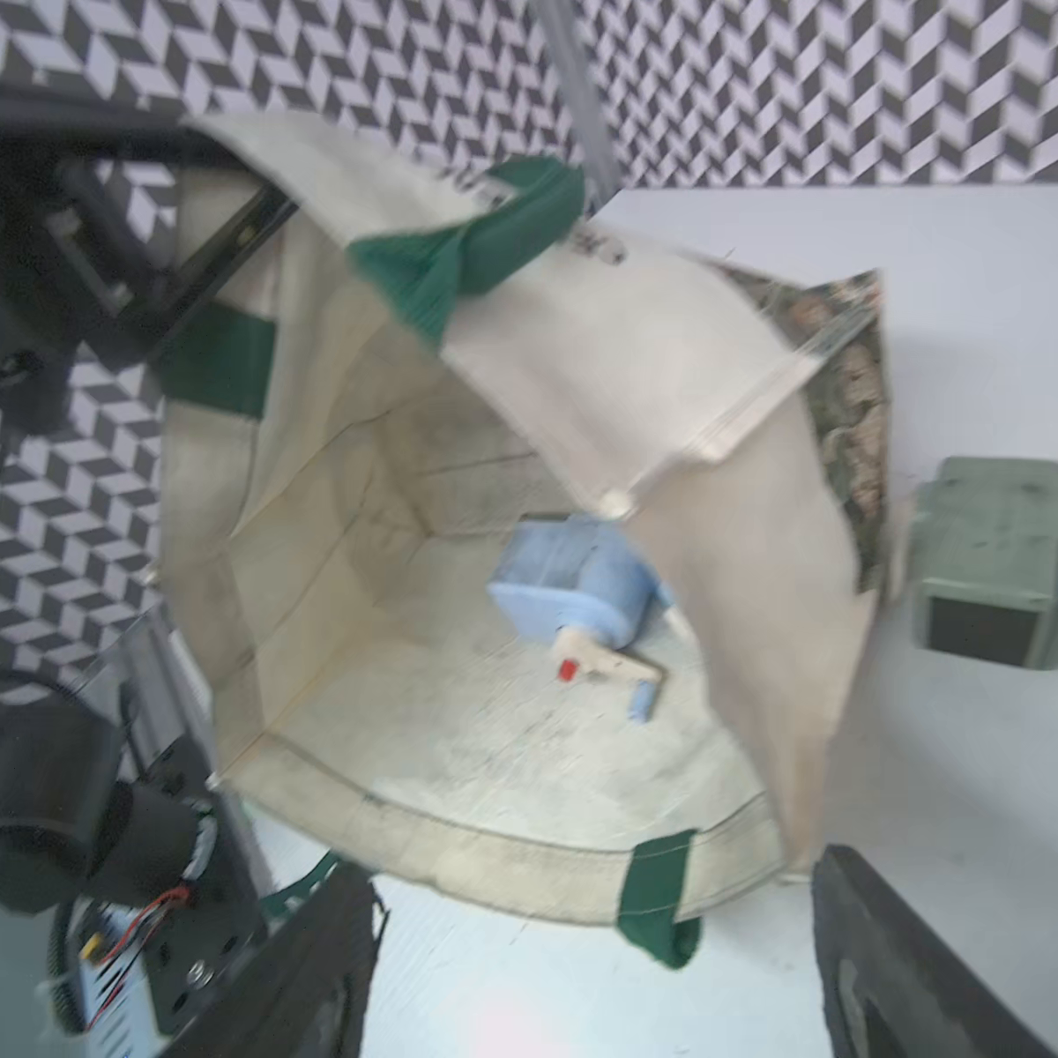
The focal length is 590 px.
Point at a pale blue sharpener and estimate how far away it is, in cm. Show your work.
Position in the image: (573, 573)
Opposite edges: (517, 525), (662, 680)
Size in pixels = sqrt((662 - 517)^2 + (680 - 525)^2) = 212 px
True size: about 10.8 cm
Distance from the camera = focal length * true size / size in pixels = 590 * 10.8 / 212 = 30.1 cm
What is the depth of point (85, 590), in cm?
56.4
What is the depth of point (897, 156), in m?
0.52
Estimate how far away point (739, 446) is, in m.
0.18
